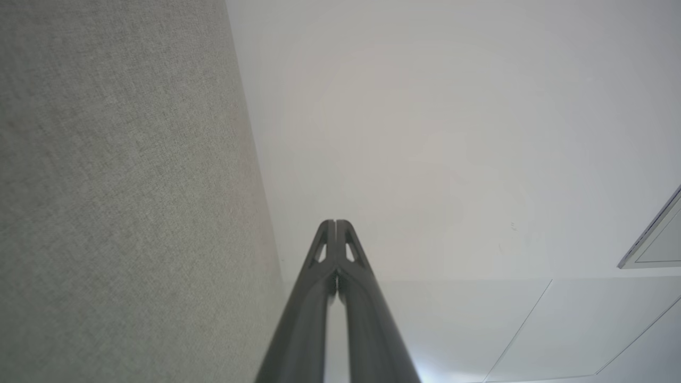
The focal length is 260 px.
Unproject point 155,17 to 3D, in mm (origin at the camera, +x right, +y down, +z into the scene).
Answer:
(-130, -119, 180)

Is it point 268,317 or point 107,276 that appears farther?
point 268,317

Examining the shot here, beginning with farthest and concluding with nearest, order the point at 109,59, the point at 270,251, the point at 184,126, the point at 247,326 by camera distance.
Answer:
the point at 270,251
the point at 247,326
the point at 184,126
the point at 109,59

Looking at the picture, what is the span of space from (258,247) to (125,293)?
24.1 centimetres

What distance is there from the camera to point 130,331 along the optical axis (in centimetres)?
15.8

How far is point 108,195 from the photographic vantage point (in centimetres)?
14.4

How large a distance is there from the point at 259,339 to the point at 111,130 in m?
0.353

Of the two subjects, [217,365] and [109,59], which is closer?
[109,59]

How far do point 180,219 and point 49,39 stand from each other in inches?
5.27

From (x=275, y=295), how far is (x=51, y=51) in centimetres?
45.8

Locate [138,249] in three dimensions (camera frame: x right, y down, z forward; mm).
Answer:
(-128, 43, 165)

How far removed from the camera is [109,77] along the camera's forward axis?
14.4 cm

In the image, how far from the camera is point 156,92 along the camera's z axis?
0.180 meters

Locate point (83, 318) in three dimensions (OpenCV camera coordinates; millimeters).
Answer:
(-133, 71, 130)

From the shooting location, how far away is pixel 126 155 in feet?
0.511

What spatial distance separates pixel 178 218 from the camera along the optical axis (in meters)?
0.203

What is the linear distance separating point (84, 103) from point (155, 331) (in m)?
0.154

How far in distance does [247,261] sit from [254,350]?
0.130m

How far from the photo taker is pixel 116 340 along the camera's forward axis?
14.9 centimetres

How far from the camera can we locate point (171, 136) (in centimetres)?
19.6

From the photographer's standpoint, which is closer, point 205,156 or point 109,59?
point 109,59

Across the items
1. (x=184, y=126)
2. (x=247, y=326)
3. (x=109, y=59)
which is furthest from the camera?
(x=247, y=326)

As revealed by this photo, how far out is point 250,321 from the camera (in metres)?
0.346
